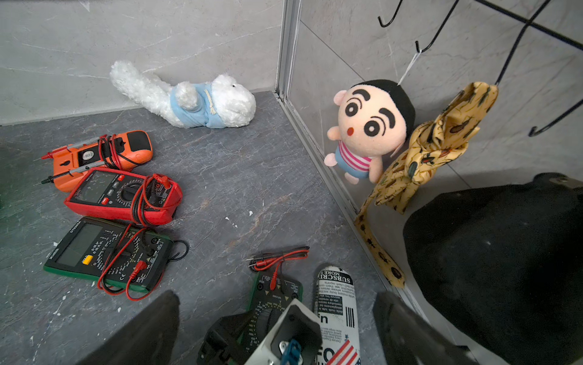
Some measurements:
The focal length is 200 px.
Were the photo printed and hung upside down on a wall, which of the dark green multimeter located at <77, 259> or the orange meter located at <122, 151> would be seen nearer the floor?
the orange meter
Is the pixel column number of the dark green multimeter lower than that of the image's centre column?
yes
Which half of the photo should I crop off to keep the orange meter located at <122, 151>, left or right?
right
